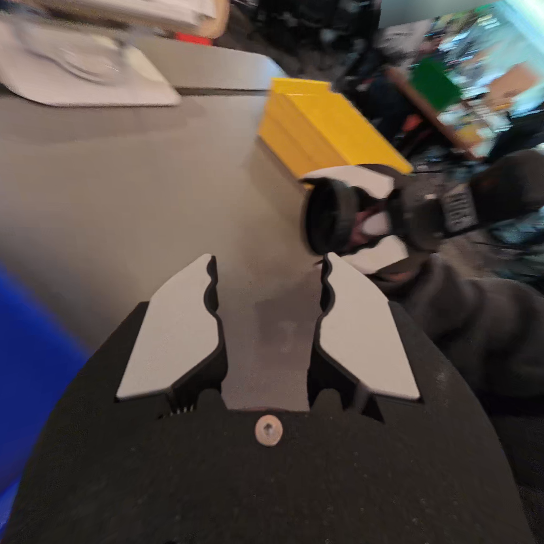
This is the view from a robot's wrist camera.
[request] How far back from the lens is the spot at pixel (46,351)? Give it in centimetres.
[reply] It's 19.7 centimetres away.
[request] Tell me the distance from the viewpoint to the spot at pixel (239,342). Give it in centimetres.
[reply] Approximately 27.3 centimetres.
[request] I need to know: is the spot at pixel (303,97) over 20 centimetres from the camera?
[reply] Yes.
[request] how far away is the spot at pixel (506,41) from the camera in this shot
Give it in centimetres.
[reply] Depth: 308.0 centimetres.
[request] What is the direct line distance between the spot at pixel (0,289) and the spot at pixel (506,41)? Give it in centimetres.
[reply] About 543.8 centimetres.
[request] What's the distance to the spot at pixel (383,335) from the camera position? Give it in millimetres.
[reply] 76 millimetres, roughly.
